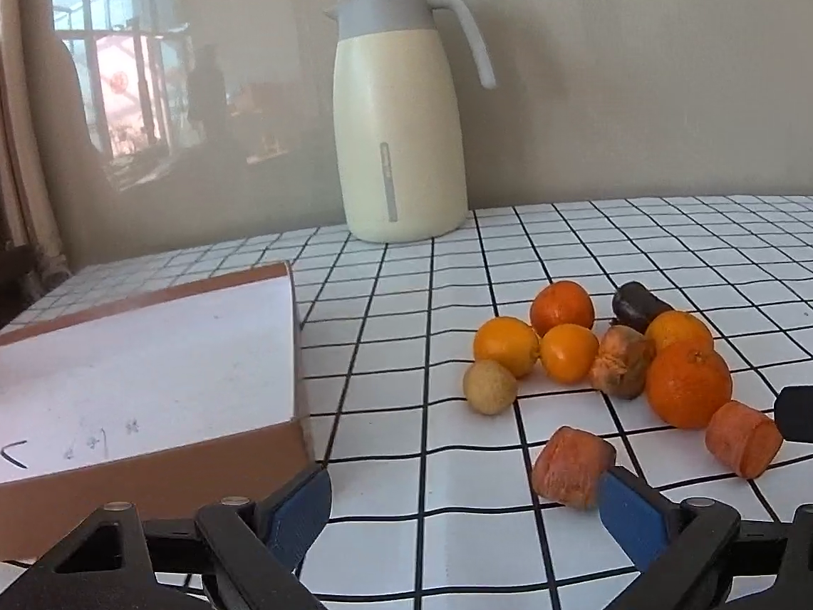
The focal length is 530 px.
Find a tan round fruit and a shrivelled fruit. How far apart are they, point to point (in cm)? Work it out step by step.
Tan round fruit: pixel (487, 383), depth ≈ 25.7 cm
Shrivelled fruit: pixel (574, 459), depth ≈ 19.4 cm
Difference across the image ≈ 3.9 cm
Depth difference = 25.7 − 19.4 = 6.3 cm
Total distance = √(difference across the image² + depth difference²) = √(3.9² + 6.3²) = 7.4 cm
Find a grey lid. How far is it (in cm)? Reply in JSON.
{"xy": [368, 6], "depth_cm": 43.0}
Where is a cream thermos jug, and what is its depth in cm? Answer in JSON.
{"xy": [396, 102], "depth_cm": 46.8}
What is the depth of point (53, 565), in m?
0.06
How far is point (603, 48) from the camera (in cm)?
56.2
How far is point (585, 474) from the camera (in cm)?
19.2
